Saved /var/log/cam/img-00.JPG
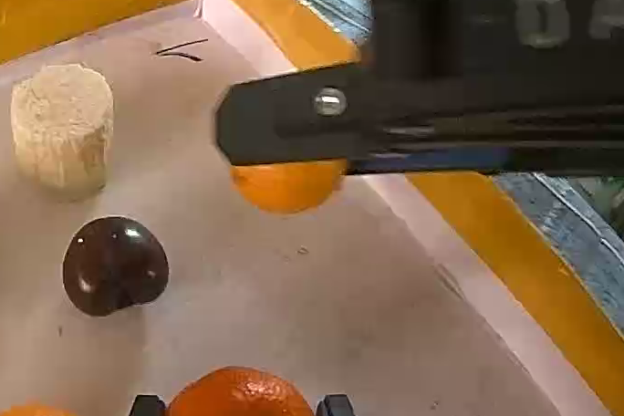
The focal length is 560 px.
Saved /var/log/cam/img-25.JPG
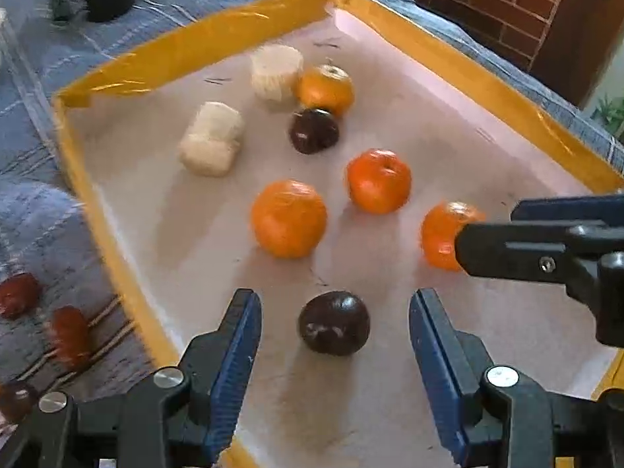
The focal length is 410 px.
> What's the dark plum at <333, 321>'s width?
3.0 centimeters.
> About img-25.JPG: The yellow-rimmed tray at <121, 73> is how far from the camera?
22.8 centimeters.
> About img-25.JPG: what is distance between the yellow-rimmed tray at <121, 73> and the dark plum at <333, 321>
20.2 centimeters.
